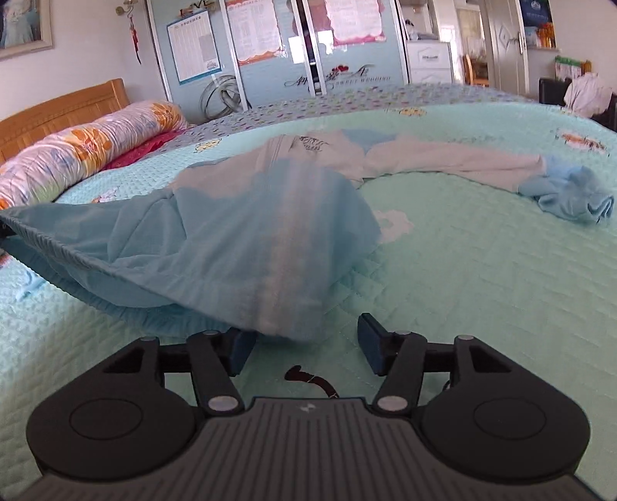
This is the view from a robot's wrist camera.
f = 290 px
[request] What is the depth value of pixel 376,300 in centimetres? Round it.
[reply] ~17 cm
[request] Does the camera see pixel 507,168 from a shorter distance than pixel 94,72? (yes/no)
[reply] yes
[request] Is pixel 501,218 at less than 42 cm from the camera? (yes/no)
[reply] yes
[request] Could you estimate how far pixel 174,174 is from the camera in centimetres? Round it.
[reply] ~57 cm
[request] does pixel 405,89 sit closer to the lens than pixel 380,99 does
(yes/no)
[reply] no
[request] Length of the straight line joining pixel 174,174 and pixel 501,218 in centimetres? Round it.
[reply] ~60 cm
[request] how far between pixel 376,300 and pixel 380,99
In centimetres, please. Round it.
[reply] ~100 cm
